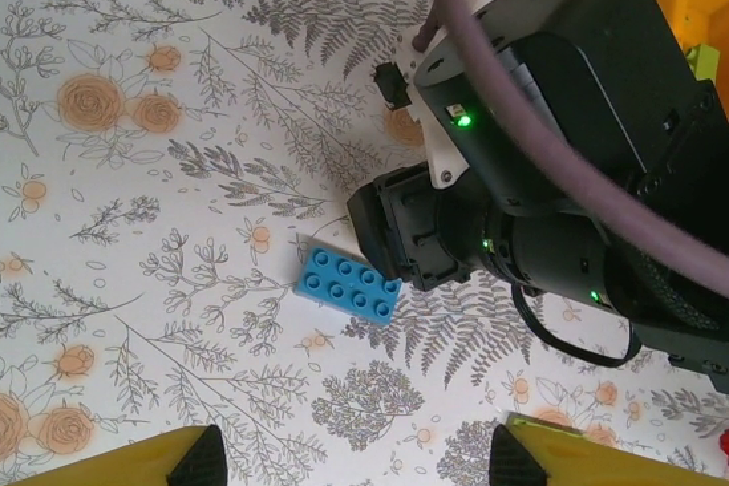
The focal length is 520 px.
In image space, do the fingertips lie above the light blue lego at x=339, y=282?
no
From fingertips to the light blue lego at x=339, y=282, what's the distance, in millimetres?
239 mm
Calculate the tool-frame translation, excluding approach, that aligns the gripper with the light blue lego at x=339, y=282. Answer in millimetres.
9 mm to the left; 86 mm down
